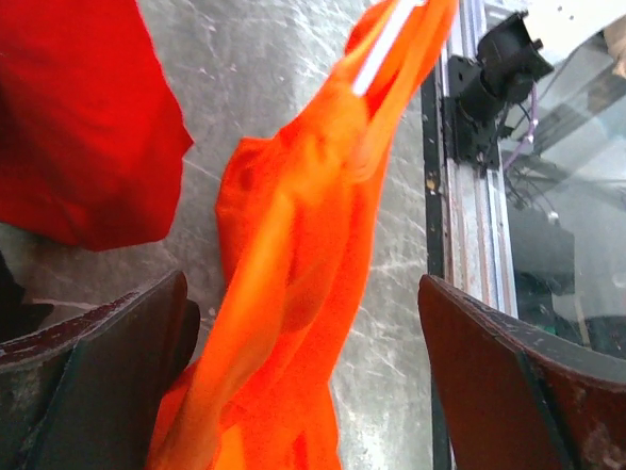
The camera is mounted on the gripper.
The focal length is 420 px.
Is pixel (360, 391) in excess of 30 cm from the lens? yes
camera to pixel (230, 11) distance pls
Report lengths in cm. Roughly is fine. roughly 60 cm
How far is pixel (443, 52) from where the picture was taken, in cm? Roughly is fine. roughly 67 cm
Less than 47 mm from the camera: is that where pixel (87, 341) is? no
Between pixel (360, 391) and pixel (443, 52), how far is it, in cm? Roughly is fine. roughly 54 cm
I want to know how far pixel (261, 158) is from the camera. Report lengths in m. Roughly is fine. roughly 0.47 m
